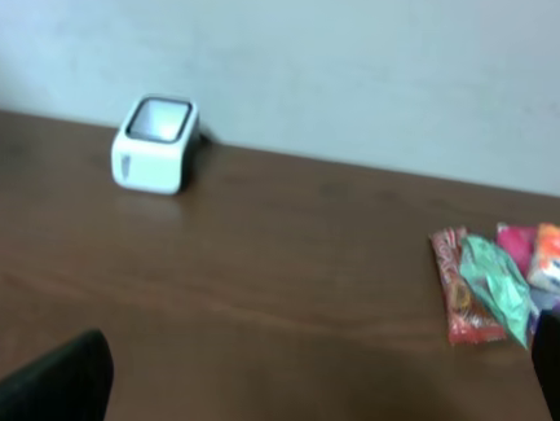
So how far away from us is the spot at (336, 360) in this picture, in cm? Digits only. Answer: 37
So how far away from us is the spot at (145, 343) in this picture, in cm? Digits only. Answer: 37
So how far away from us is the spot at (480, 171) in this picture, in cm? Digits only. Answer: 65
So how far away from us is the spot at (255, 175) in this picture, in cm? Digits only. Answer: 62
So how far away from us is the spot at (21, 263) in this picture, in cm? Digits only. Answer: 44
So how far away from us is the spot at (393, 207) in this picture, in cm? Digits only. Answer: 58
